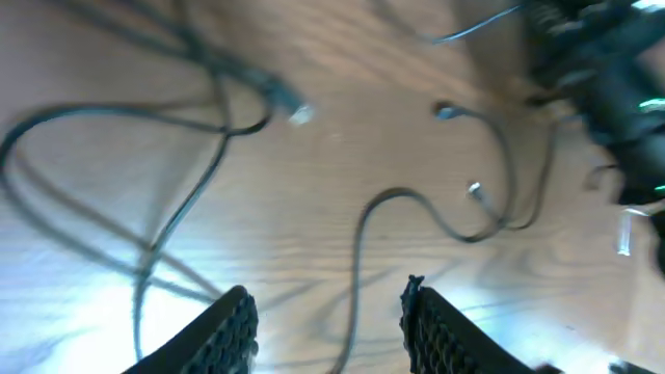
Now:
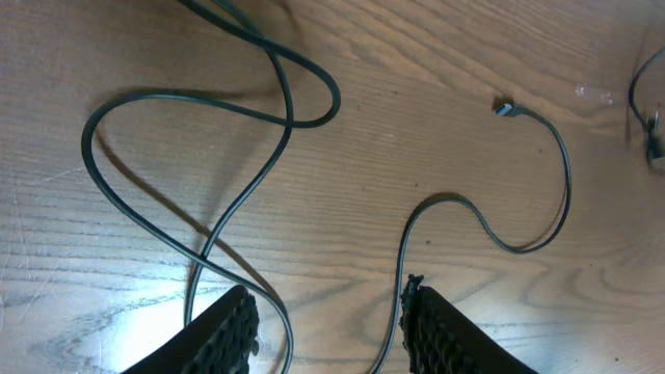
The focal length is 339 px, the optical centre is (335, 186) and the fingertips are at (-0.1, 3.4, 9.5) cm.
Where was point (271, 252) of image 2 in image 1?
[222, 262]
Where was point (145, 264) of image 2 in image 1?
[84, 288]
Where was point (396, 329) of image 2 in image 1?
[359, 326]
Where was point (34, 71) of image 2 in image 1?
out of view
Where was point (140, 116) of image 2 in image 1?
[67, 134]
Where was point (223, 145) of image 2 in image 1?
[161, 158]
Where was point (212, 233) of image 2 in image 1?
[157, 248]
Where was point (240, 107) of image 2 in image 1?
[174, 118]
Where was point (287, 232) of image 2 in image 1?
[237, 240]
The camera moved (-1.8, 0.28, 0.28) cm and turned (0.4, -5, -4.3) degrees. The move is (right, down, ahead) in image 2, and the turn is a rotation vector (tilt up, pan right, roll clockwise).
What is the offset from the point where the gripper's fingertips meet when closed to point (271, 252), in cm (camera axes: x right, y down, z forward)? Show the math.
In image 1: (222, 262)
Lens distortion: small
With the camera's turn undone = (222, 262) rotated by (-0.4, 5, 4.3) degrees = (249, 255)
Shift in x = 249 - 271 = -22 px
Pixels from centre = 249 - 335 = -86 px
Depth = (focal length * move right - pixels from centre * move ahead) / shift = (339 * (-1.8) - (-86) * 0.28) / (-22) = (-610.2 - (-24.08)) / (-22) = -586.12 / (-22) = 26.6 cm
Right of the camera = (x - centre x) * depth / focal length = (271 - 335) * 26.6 / 339 = -5.0 cm
Down from the camera = (y - centre y) * depth / focal length = (252 - 186) * 26.6 / 339 = 5.2 cm
Offset = (right, down, depth) - fingertips = (-5.0, 5.2, 26.6) - (-0.1, 3.4, 9.5) = (-4.9, 1.8, 17.1) cm
If I closed now, would that point be between the fingertips? no
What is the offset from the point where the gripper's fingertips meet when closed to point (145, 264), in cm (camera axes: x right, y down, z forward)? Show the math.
In image 1: (84, 288)
Lens distortion: small
With the camera's turn undone = (84, 288) rotated by (-0.4, 5, 4.3) degrees = (120, 268)
Shift in x = 120 - 145 = -25 px
Pixels from centre = 120 - 335 = -215 px
Depth = (focal length * move right - pixels from centre * move ahead) / shift = (339 * (-1.8) - (-215) * 0.28) / (-25) = (-610.2 - (-60.2)) / (-25) = -550 / (-25) = 22.0 cm
Right of the camera: about -12.5 cm
Down from the camera: about 5.1 cm
Offset = (right, down, depth) - fingertips = (-12.5, 5.1, 22.0) - (-0.1, 3.4, 9.5) = (-12.4, 1.7, 12.5) cm
If I closed now, would that point be between the fingertips? no
